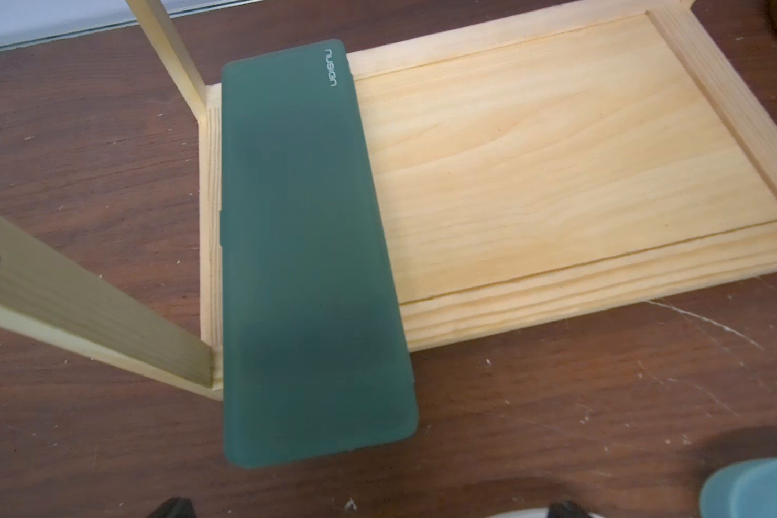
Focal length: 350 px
Please report the distance between the fingertips and the dark green case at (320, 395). Give it in inches. Format: JSON
Answer:
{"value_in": 1.7}
